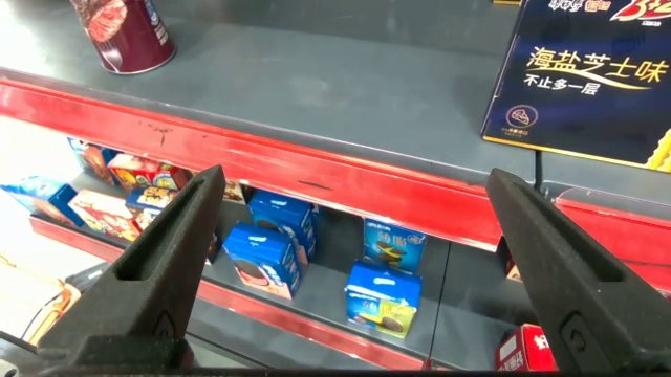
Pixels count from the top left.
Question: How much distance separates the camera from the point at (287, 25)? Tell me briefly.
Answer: 36.8 cm or so.

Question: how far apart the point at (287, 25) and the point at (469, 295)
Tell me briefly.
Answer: About 51.8 cm apart.

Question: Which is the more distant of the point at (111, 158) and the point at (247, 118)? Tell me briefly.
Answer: Farther: the point at (111, 158)

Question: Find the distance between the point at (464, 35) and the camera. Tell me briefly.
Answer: Maybe 33.3 cm.

